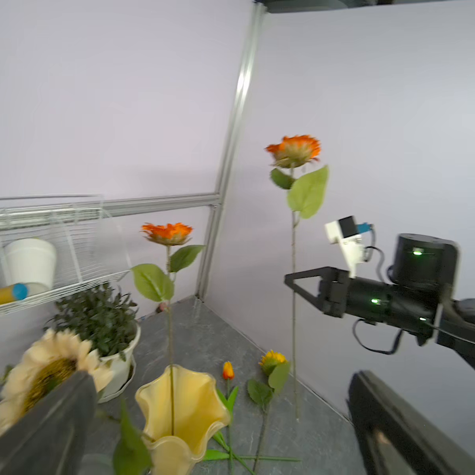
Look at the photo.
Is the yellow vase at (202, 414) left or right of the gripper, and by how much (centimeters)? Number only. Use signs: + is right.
-2.5
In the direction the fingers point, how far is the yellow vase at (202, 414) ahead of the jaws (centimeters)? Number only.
21.6
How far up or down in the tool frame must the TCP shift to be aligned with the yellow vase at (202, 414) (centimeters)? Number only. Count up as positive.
-37.9
